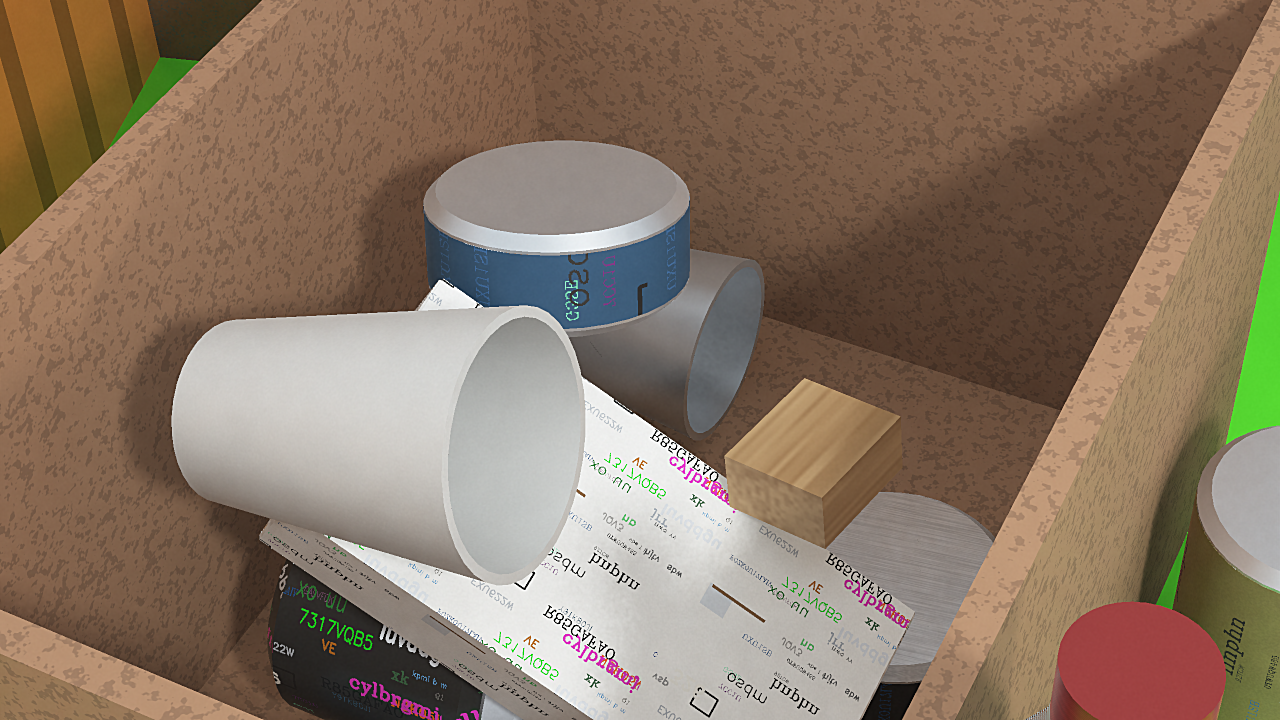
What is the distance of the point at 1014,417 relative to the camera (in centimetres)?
88.2

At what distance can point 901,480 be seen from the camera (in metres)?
0.86

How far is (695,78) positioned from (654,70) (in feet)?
0.06

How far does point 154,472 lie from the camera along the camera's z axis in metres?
0.73

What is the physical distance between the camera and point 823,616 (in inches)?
27.84

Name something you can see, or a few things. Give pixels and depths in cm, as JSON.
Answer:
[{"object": "block", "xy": [814, 462], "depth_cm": 68.8}]

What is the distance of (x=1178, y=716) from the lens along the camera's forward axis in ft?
1.33

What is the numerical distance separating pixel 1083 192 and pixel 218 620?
0.34 m

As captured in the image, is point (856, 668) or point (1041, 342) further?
point (1041, 342)

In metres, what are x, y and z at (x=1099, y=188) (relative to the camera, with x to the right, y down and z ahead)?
(0.162, -0.060, 0.803)

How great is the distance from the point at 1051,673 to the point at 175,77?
582mm

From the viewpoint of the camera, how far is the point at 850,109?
0.83 metres

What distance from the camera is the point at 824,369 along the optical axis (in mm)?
905

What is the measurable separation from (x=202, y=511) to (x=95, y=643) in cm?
6.1

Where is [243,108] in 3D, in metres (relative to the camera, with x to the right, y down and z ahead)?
(-0.124, -0.079, 0.713)

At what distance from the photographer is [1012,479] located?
86.0cm

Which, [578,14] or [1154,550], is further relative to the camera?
[578,14]

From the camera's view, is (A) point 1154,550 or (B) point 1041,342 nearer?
(A) point 1154,550
